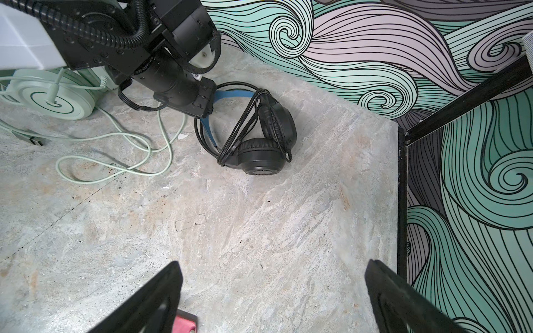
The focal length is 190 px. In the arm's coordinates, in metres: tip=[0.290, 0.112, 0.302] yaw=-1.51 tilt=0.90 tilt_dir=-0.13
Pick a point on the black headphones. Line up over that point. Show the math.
Black headphones: pixel (259, 155)
Going straight down, the gripper lands at: (236, 256)
Error right in the image ≈ 0.027 m
Error up in the image ≈ 0.164 m
Image right, in the arm's axes = (cos(yaw), sin(yaw)) = (cos(-1.51), sin(-1.51)) = (0.061, -0.998)
Image up, in the arm's axes = (-sin(yaw), cos(yaw)) = (0.998, 0.061)
Move = error right × image right + error up × image up = 0.027 × (0.061, -0.998) + 0.164 × (0.998, 0.061) = (0.165, -0.017) m
New position = tip + move = (0.290, 0.112) + (0.165, -0.017) = (0.455, 0.095) m
Distance to move = √(0.165² + (-0.017)²) = 0.166 m
Already lined up (within 0.02 m)? 0.166 ≥ 0.02, so no
